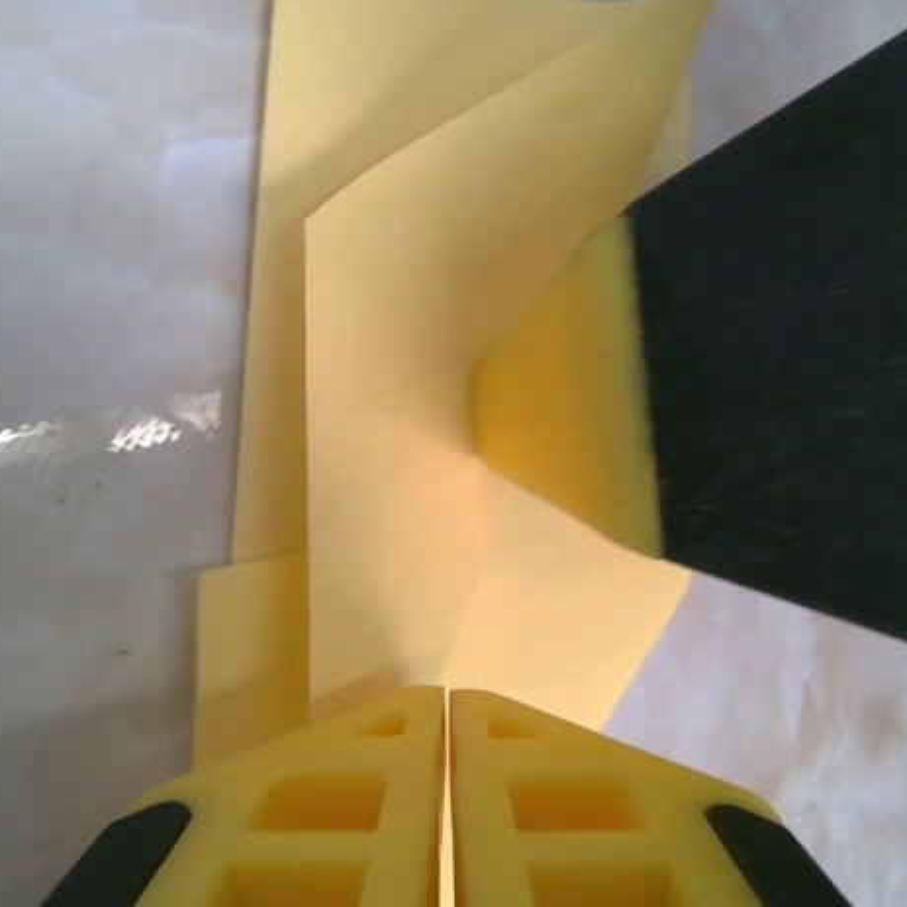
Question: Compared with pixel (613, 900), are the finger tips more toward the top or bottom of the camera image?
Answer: Top.

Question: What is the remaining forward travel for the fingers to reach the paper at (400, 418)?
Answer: 3.3cm.

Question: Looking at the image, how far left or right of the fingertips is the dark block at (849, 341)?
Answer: 3.2cm to the right.

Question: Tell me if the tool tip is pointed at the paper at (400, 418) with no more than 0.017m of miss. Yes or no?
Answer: No.

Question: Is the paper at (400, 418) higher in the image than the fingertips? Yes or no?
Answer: Yes.

